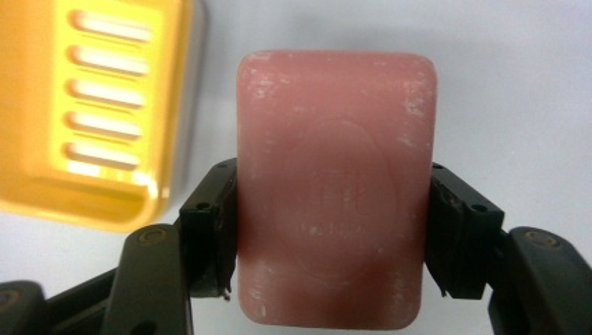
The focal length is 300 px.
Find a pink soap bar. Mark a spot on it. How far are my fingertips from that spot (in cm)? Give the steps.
Where the fingertips would meet: pixel (319, 185), depth ≈ 11.2 cm
Pink soap bar: pixel (338, 106), depth ≈ 6.7 cm
Forward = object depth - fingertip depth = 6.7 - 11.2 = -4.5 cm
Right of the fingertips ≈ 0.1 cm
Down from the fingertips ≈ -2.0 cm
Total distance = √(forward² + right² + down²) = √((-4.5)² + 0.1² + (-2.0)²) = 4.9 cm
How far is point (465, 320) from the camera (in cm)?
20.0
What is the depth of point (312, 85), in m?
0.07
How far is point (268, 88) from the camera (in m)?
0.07
